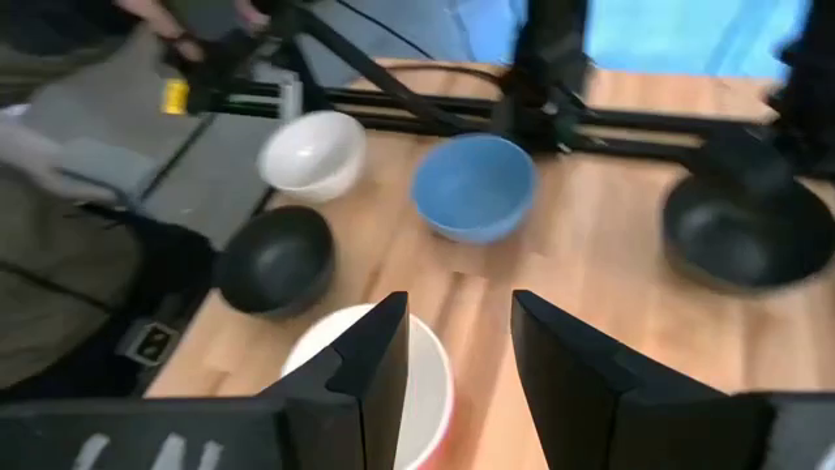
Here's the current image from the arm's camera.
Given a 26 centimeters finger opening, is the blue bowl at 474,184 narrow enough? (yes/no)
yes
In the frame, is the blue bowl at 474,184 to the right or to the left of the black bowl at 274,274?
right
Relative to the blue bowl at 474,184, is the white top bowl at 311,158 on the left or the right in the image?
left
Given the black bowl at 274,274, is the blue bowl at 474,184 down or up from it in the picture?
up
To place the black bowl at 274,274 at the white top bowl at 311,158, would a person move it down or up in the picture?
up
